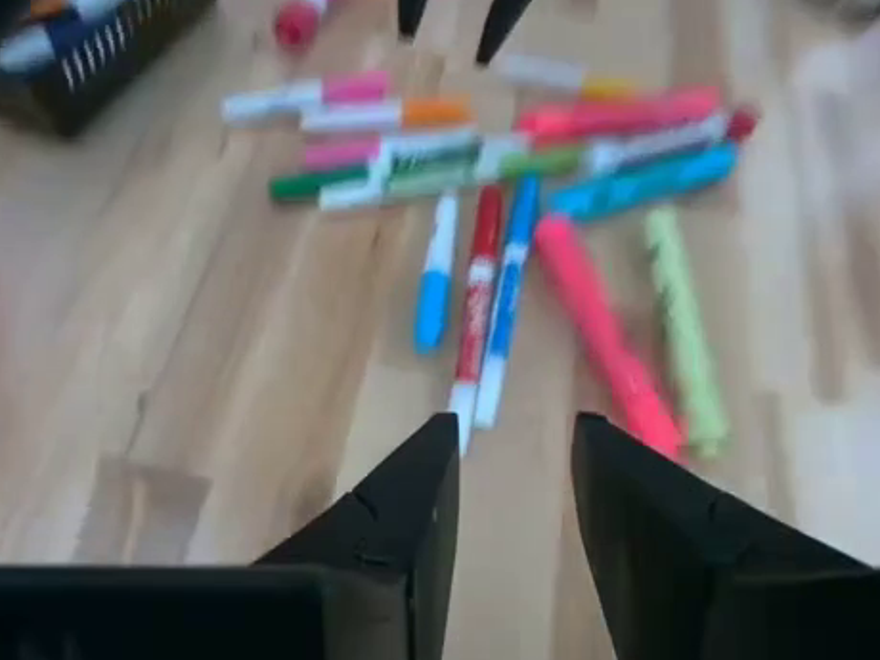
If you crop this photo a little at a time from the bottom edge, which of the red marker located at (555, 123) or the blue-capped marker located at (440, 255) gets cut off first?
1: the blue-capped marker
2: the red marker
1
Turning the camera which way, left or right, would succeed in moving the black basket located at (52, 98) toward the centre of the frame?
1: left
2: right
1
Using top-left origin pixel coordinates, which of the red marker located at (555, 123) or the blue-capped marker located at (440, 255) has the maximum vertical coordinate?
1: the red marker
2: the blue-capped marker
2
